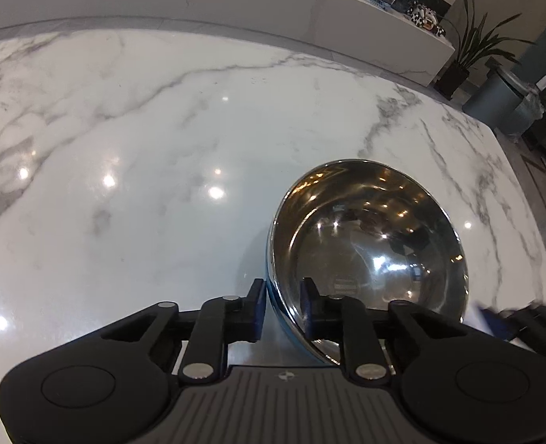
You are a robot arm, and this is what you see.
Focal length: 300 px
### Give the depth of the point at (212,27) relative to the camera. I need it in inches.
Around 41.3 inches.

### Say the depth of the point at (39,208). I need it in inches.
The depth is 6.7 inches.

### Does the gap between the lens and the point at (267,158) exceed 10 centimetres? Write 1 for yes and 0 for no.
1

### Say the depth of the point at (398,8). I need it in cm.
105.6 centimetres or so.

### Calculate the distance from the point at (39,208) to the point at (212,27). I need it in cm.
Somewhere around 120.7 centimetres.

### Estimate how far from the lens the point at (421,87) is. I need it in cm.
134.3 centimetres from the camera.

